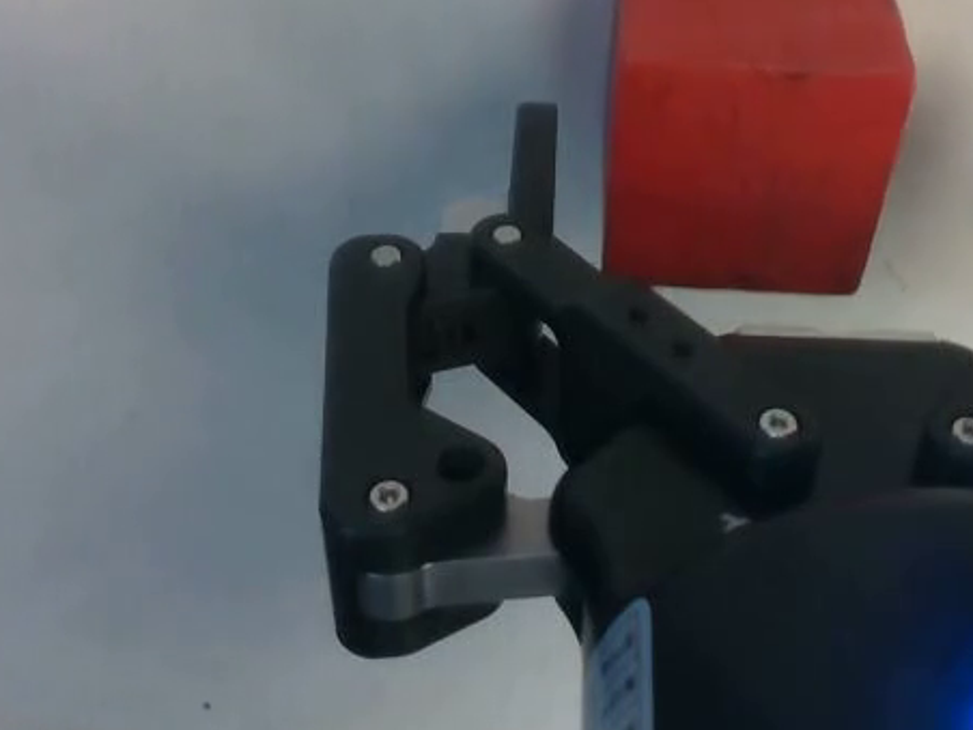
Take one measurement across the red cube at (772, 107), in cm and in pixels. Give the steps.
Real span ≈ 4.9 cm
Opposite edges: (612, 97), (904, 116)
Span in pixels = √((904 - 612)² + (116 - 97)²) = 293 px
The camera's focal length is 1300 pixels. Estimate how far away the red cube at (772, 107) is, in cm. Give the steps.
Depth = focal length × real span / span in pixels = 1300 × 4.9 / 293 = 21.7 cm
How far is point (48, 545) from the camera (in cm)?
38.0
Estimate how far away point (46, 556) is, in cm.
38.4
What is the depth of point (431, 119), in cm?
28.0
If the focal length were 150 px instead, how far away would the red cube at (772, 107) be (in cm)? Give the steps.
Depth = focal length × real span / span in pixels = 150 × 4.9 / 293 = 2.5 cm
